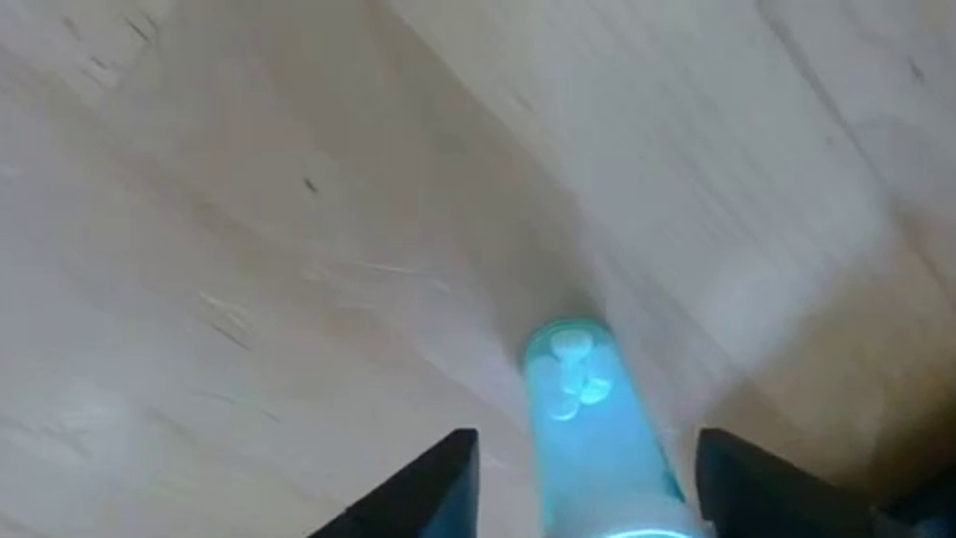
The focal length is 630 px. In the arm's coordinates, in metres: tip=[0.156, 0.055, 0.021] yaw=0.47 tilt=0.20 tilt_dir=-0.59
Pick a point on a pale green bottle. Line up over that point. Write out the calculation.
Pale green bottle: pixel (603, 480)
Where the gripper would land: (604, 453)
Error right in the picture ≈ -0.001 m
Error up in the picture ≈ 0.002 m
Picture right, in the arm's axes = (cos(yaw), sin(yaw)) = (cos(0.47), sin(0.47)) = (0.892, 0.453)
Picture up, in the arm's axes = (-sin(yaw), cos(yaw)) = (-0.453, 0.892)
Move = error right × picture right + error up × picture up = -0.001 × (0.892, 0.453) + 0.002 × (-0.453, 0.892) = (-0.002, 0.001) m
Target = tip + move = (0.156, 0.055) + (-0.002, 0.001) = (0.154, 0.056) m
Length of the move = √((-0.002)² + 0.001²) = 0.002 m
Lined up before moving (within 0.02 m)? 0.002 < 0.02, so yes
